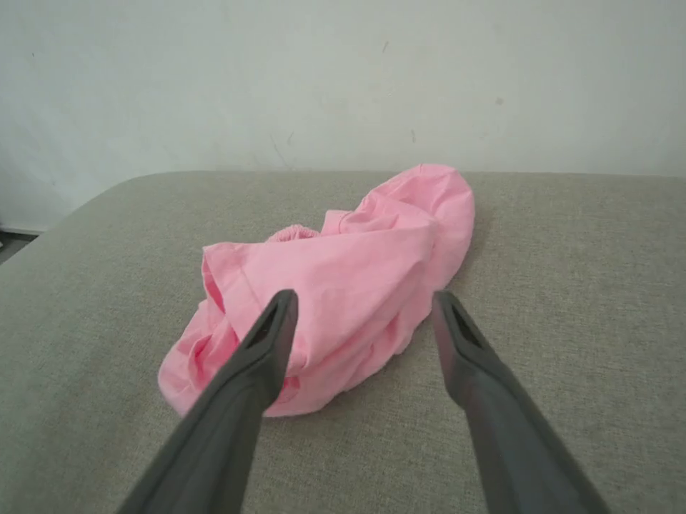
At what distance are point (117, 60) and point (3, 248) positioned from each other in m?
1.326

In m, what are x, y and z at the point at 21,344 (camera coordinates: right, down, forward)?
(-0.300, 0.082, 0.338)

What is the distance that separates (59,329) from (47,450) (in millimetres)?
119

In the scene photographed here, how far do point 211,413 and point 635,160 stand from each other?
1.931 ft

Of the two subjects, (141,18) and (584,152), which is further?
(141,18)

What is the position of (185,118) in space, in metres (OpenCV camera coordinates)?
(-0.309, -0.273, 0.708)

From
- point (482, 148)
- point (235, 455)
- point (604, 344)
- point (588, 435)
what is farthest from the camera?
point (482, 148)

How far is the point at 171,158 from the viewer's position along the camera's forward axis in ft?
2.653

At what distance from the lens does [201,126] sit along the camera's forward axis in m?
0.708

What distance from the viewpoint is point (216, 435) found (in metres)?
0.065

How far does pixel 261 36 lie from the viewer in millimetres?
535

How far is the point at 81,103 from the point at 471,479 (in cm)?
100.0

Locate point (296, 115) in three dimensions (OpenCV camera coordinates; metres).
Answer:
(-0.080, -0.242, 0.606)

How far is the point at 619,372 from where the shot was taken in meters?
0.193

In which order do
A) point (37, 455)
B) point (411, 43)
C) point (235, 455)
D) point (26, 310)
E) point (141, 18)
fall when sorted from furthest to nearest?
point (141, 18)
point (411, 43)
point (26, 310)
point (37, 455)
point (235, 455)

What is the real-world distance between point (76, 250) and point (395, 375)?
43.2 centimetres

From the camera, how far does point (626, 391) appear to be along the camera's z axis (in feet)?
0.604

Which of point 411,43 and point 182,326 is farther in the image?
point 411,43

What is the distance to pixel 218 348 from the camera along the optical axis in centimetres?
20.5

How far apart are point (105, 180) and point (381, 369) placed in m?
1.030

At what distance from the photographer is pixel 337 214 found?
10.91 inches

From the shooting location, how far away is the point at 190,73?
24.89 inches

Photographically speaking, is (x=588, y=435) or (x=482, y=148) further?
(x=482, y=148)
